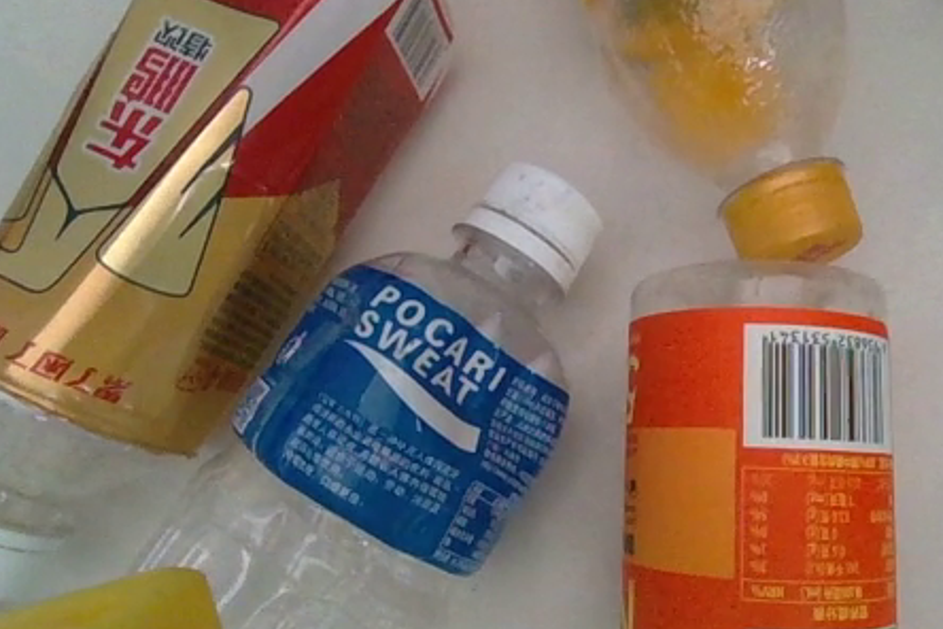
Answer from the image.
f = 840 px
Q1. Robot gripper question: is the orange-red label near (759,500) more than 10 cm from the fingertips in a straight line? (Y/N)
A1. N

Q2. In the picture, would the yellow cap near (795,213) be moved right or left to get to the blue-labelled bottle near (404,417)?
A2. left

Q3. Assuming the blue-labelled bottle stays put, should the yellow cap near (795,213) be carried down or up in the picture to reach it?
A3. down

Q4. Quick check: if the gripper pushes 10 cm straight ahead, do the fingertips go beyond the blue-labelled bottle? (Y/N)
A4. Y

